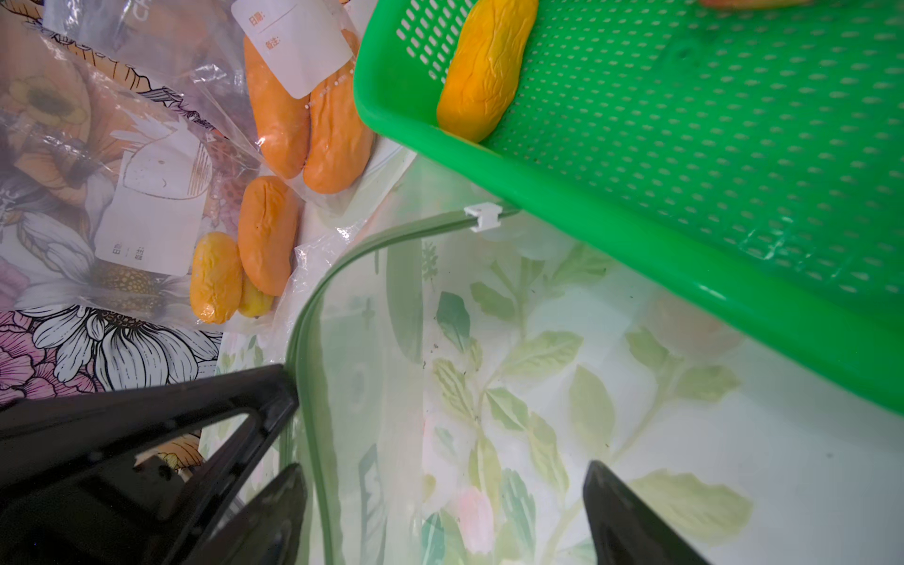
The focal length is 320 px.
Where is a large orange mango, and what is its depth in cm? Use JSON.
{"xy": [485, 67], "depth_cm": 22.8}
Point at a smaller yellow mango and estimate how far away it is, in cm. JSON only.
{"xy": [255, 304], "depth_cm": 42.5}
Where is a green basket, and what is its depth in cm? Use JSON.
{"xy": [698, 136], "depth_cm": 17.8}
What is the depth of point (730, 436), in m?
0.155
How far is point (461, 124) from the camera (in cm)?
24.6
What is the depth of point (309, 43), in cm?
26.7
